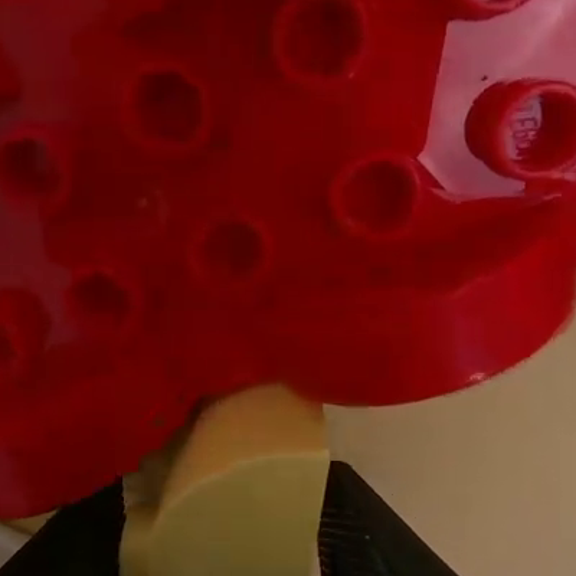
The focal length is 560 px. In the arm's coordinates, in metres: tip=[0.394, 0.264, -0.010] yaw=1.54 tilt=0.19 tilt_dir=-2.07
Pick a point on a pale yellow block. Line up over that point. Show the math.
Pale yellow block: pixel (235, 555)
Spot straight below the gripper: (222, 497)
Offset right in the image ≈ 0.005 m
Offset up in the image ≈ 0.011 m, ignoring height (the point only appears below the landing spot because of the viewpoint)
Image right, in the arm's axes = (cos(yaw), sin(yaw)) = (cos(1.54), sin(1.54)) = (0.031, 1.000)
Image up, in the arm's axes = (-sin(yaw), cos(yaw)) = (-1.000, 0.031)
Move = offset right × image right + offset up × image up = 0.005 × (0.031, 1.000) + 0.011 × (-1.000, 0.031) = (-0.011, 0.005) m
Target = tip + move = (0.394, 0.264) + (-0.011, 0.005) = (0.383, 0.269) m
Length of the move = √((-0.011)² + 0.005²) = 0.012 m
Lined up to begin with (within 0.02 m)? 0.012 < 0.02, so yes
